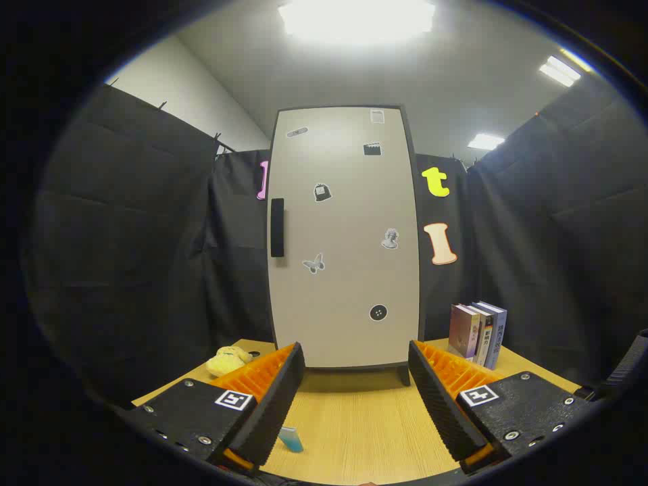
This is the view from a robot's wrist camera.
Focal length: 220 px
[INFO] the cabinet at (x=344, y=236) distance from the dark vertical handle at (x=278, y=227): 15.9 cm
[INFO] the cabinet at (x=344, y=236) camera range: 50.3 cm
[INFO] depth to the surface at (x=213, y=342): 116.7 cm
